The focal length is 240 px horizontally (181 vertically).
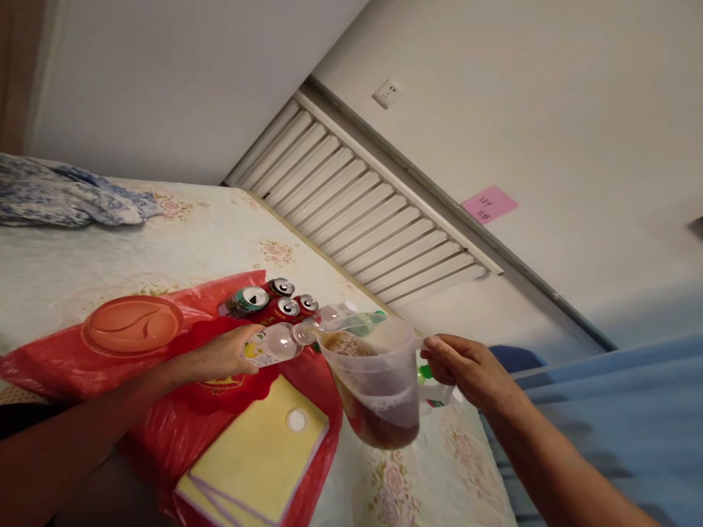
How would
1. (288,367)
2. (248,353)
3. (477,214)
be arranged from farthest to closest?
1. (477,214)
2. (288,367)
3. (248,353)

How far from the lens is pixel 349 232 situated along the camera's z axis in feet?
3.537

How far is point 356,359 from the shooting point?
11.67 inches

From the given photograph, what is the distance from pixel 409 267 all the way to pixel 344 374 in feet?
2.826

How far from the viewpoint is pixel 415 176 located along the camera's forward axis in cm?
94.1

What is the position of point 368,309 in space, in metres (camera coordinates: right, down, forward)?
(0.058, 0.244, 0.949)

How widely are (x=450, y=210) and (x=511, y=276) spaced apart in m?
0.451

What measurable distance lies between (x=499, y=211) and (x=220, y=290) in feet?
3.424

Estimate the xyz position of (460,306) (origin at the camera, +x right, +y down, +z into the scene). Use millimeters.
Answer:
(492, 265, 1162)

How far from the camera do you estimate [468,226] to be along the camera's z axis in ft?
3.200

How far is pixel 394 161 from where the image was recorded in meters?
0.934

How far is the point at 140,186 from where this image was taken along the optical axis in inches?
21.39

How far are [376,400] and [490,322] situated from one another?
3.530ft

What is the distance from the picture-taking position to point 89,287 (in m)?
0.314

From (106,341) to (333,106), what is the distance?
3.650 ft

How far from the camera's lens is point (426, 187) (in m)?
0.934

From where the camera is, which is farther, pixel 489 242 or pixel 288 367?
pixel 489 242

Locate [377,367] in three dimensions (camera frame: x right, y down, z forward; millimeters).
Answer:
(30, 171, 298)

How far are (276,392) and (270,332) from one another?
0.166 m

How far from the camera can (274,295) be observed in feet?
1.533

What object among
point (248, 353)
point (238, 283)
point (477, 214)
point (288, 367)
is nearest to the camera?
point (248, 353)

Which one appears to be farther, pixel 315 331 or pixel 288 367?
pixel 288 367

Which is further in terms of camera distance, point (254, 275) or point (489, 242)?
point (489, 242)
